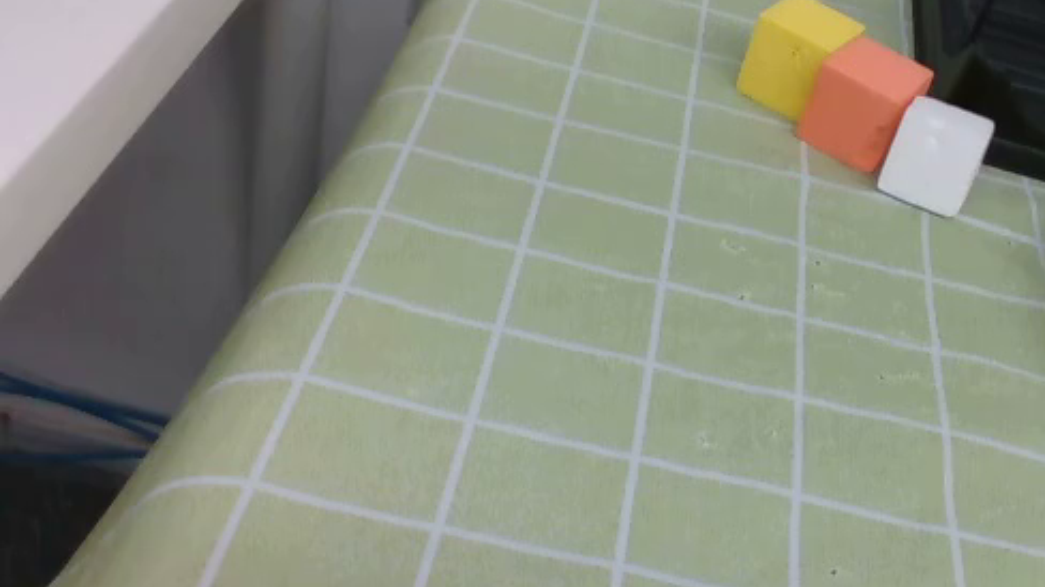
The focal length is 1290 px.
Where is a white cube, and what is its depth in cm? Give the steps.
Position in the image: (939, 144)
Endpoints: (916, 204), (954, 108)
Span in the image = sqrt((954 - 916)^2 + (204 - 108)^2) = 103 px
True span: about 3.9 cm
Depth = focal length * true span / span in the image = 1290 * 3.9 / 103 = 48.8 cm
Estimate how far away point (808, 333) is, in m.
0.426
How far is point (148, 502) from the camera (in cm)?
31.8
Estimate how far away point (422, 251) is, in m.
0.414
